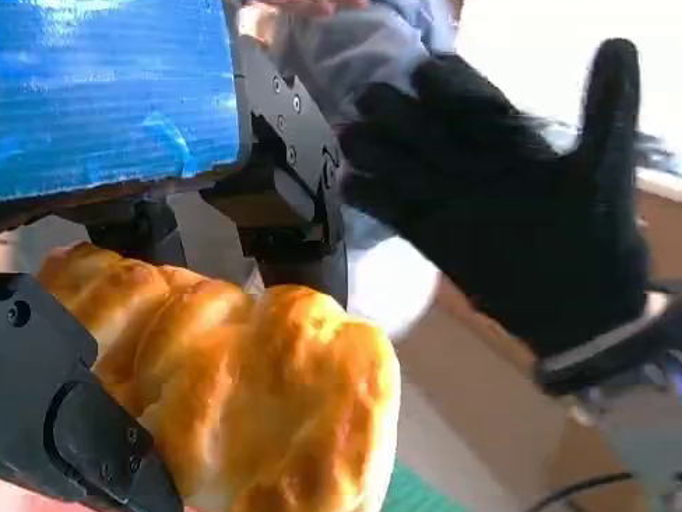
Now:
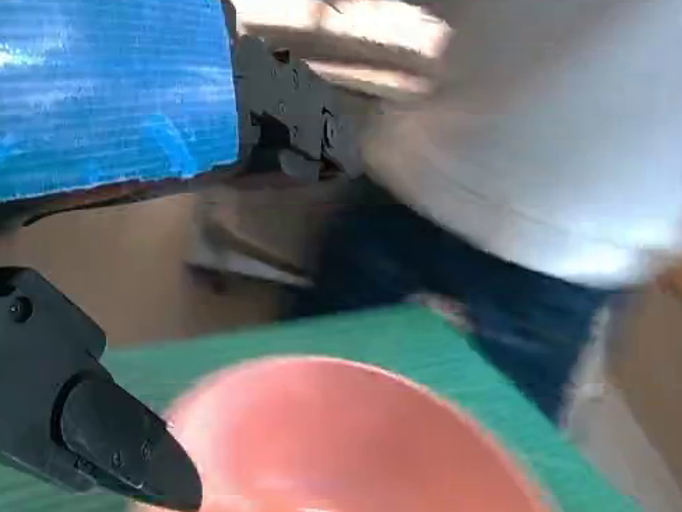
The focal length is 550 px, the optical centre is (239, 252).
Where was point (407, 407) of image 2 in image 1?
hidden
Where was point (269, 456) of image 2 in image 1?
out of view
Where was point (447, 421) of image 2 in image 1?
hidden
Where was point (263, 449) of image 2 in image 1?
out of view
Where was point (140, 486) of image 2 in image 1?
on the gripper
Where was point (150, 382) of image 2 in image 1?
out of view
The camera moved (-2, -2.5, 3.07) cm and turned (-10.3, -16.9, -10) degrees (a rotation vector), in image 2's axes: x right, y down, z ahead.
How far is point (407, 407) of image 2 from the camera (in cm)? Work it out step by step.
Same point in image 1: hidden, so can't triangulate
Estimated depth: about 32.1 cm
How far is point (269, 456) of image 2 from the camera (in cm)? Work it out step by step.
Same point in image 1: out of view, so can't triangulate
Estimated depth: about 32.3 cm
